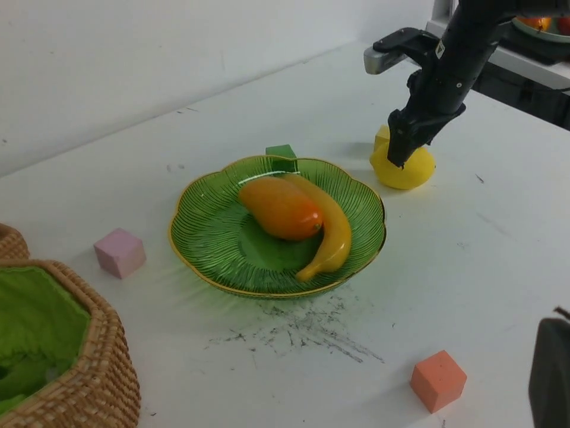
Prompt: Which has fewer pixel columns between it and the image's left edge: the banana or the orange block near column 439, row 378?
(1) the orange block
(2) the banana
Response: (2) the banana

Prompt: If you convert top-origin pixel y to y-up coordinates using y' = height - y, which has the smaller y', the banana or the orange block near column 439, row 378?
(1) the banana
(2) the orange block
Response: (2) the orange block

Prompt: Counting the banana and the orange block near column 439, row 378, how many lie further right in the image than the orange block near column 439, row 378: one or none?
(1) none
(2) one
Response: (1) none

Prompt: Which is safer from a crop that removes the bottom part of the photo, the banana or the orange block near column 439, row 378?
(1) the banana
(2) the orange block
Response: (1) the banana

